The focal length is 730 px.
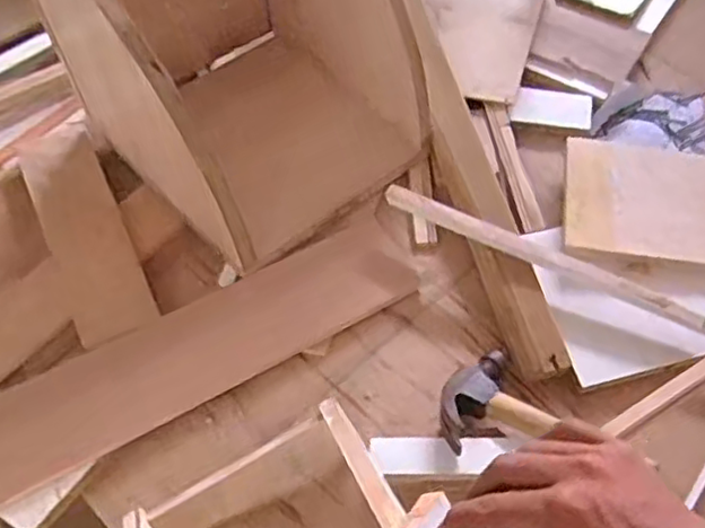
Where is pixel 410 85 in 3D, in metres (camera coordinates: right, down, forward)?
(0.069, -0.203, 0.865)

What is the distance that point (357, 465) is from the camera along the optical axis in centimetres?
58.9

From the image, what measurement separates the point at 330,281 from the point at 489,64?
38.6 cm

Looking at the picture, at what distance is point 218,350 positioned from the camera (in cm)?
82.4

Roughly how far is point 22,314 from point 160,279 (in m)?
0.140

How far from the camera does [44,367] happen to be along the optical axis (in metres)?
0.783

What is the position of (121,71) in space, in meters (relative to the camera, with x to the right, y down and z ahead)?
(-0.213, -0.178, 0.748)

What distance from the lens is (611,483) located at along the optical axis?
1.245 feet

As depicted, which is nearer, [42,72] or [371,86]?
[371,86]

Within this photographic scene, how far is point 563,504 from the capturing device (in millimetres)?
375

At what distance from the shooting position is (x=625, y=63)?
0.978 m

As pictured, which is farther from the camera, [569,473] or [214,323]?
[214,323]

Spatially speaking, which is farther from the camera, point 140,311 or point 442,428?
point 140,311

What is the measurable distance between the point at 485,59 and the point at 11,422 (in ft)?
2.354

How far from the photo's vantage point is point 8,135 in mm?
1040

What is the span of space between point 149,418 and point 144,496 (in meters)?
0.084

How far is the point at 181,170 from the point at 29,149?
0.264 meters

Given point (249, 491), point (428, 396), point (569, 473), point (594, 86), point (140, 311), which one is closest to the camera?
point (569, 473)

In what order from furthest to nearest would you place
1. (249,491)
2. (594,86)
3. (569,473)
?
(594,86) → (249,491) → (569,473)

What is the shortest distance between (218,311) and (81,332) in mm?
139

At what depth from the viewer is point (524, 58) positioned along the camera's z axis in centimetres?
100.5

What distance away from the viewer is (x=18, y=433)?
748 mm

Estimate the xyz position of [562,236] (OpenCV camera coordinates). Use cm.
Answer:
(23.9, -3.2, 81.9)
